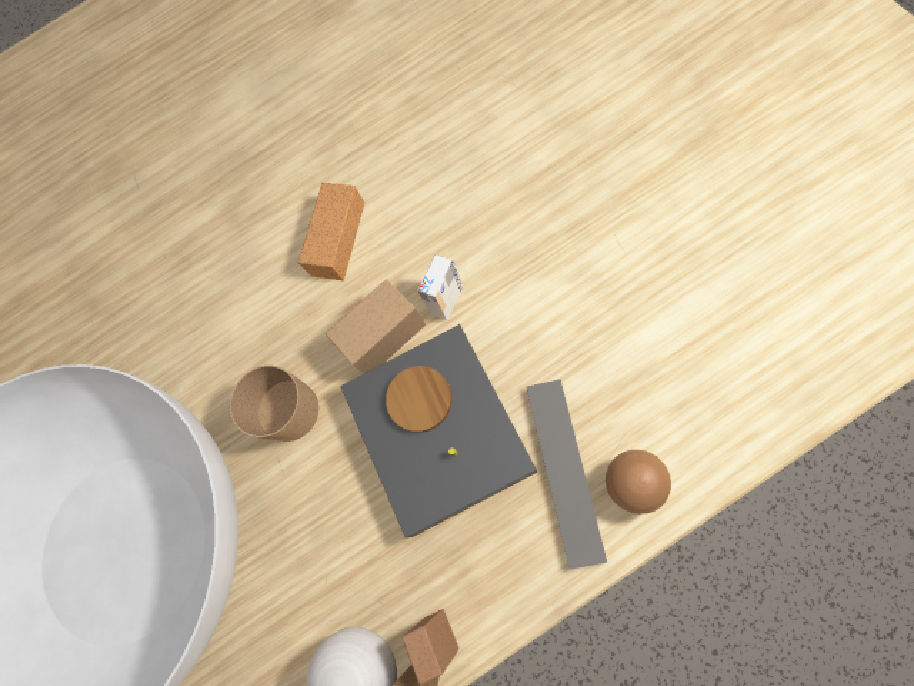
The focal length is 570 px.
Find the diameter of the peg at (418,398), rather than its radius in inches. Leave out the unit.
1.9

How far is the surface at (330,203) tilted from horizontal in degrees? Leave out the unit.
0

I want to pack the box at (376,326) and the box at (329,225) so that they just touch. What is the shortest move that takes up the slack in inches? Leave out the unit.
1.8

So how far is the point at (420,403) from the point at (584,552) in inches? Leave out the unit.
5.9

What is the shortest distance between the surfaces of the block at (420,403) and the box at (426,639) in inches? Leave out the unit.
2.0

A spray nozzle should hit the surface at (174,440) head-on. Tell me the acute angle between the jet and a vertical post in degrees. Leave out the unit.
36

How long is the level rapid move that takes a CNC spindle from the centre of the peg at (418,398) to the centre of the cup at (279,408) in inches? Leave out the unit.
4.4

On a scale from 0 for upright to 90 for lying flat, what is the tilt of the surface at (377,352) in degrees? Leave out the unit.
1

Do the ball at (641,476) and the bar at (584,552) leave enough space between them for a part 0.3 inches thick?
Yes.

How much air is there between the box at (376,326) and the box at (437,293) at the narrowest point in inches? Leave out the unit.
0.4

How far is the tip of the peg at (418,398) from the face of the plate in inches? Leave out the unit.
0.3

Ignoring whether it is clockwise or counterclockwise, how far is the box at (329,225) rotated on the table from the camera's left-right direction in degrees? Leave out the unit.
79

